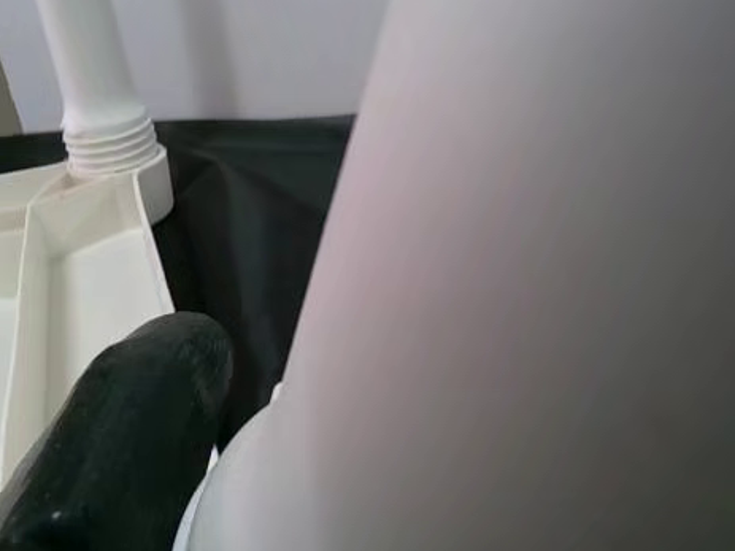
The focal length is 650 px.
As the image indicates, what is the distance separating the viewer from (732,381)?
54 mm

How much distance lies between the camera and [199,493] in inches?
2.82

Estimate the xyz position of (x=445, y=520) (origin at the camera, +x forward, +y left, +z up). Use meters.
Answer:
(0.062, -0.007, -0.023)

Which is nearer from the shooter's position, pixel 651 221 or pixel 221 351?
pixel 651 221

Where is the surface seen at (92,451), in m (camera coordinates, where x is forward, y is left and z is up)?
(0.060, 0.026, -0.017)

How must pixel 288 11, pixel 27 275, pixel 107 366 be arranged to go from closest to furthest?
pixel 107 366 < pixel 27 275 < pixel 288 11

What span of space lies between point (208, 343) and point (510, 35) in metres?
0.054

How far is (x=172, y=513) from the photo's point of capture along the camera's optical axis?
0.214 feet

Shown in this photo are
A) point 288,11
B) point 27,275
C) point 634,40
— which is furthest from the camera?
point 288,11

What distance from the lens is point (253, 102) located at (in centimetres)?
45.9

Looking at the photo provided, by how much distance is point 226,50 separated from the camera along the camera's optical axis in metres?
0.444

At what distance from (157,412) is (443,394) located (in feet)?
0.104

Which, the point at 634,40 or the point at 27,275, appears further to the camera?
the point at 27,275

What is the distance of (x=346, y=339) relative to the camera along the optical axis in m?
0.062

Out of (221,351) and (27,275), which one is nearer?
(221,351)

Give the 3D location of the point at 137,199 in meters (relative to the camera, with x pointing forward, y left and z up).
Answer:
(0.315, 0.116, 0.038)

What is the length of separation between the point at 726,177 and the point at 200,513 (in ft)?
0.197

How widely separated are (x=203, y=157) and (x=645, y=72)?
1.349 feet

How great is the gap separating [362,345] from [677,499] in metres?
0.031

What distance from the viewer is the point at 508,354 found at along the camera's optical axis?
0.178 ft

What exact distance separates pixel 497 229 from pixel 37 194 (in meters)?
0.321

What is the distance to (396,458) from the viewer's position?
0.198 ft

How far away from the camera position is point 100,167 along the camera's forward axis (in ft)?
1.056
